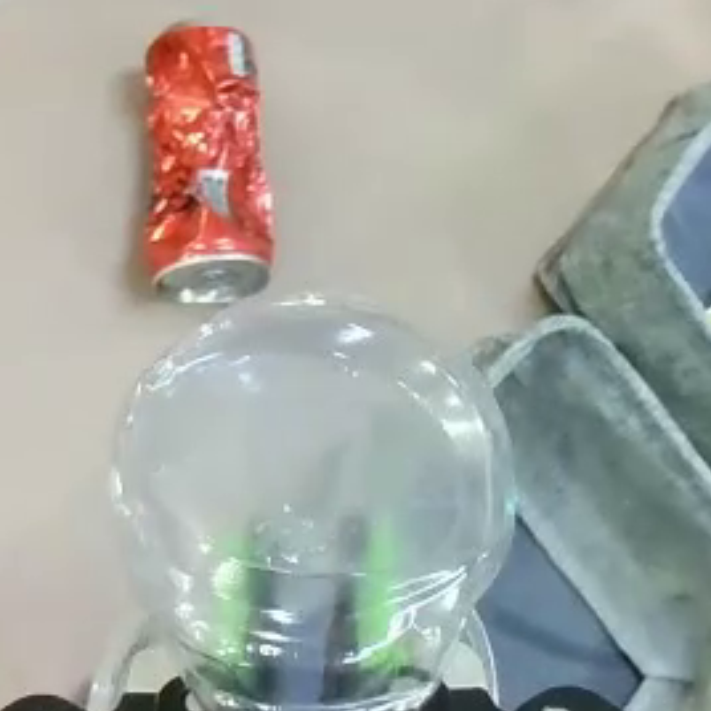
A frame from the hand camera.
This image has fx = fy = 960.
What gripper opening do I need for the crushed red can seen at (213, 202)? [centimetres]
~4.7 cm

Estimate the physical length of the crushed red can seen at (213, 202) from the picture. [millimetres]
~124 mm

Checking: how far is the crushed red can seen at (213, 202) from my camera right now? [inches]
~15.7 in

